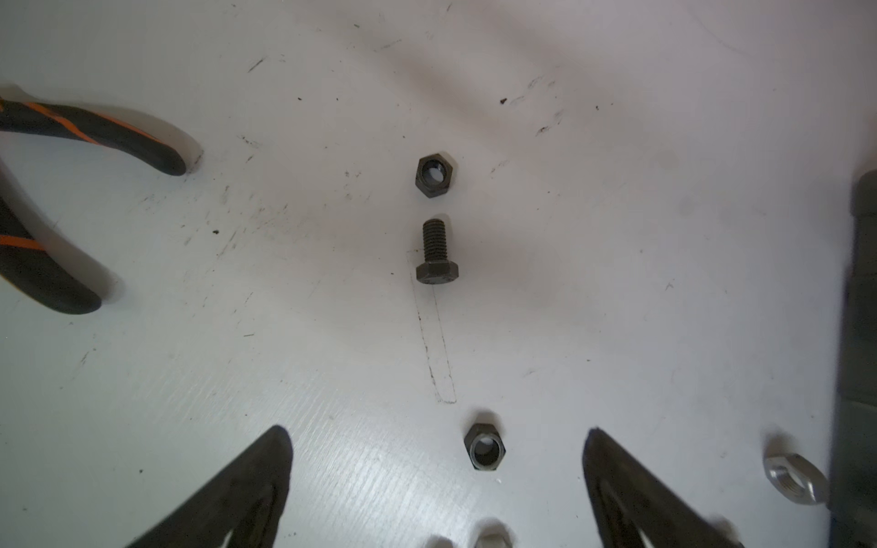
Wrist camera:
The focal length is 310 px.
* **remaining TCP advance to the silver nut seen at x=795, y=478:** 2.0 inches
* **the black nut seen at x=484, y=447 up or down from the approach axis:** down
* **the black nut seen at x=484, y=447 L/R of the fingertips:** right
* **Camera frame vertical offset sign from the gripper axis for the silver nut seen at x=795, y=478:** down
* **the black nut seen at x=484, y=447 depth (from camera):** 7.2 inches
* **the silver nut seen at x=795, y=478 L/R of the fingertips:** right
